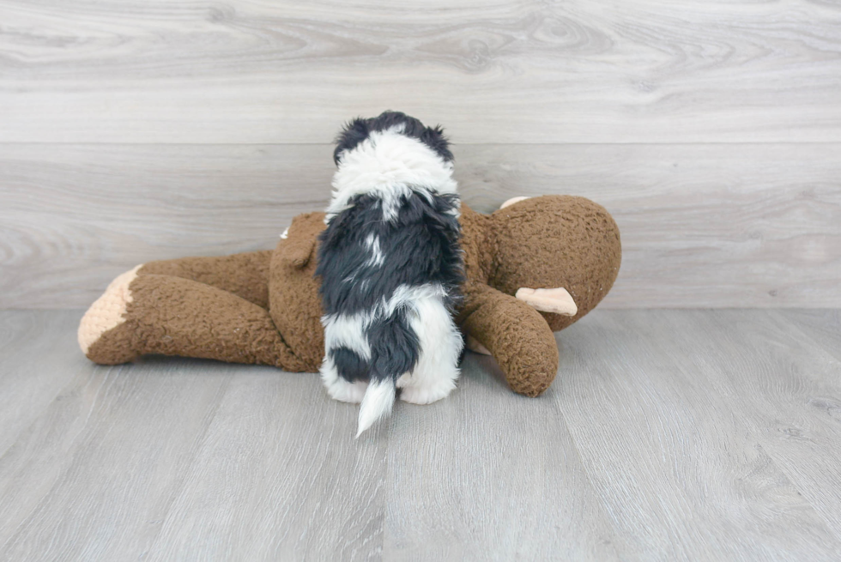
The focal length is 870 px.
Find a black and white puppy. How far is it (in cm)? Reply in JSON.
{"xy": [390, 266], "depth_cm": 69.5}
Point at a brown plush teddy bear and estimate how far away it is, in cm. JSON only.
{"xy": [285, 299], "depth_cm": 76.8}
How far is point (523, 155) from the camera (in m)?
0.866
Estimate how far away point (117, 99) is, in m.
0.852
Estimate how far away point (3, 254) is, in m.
0.901
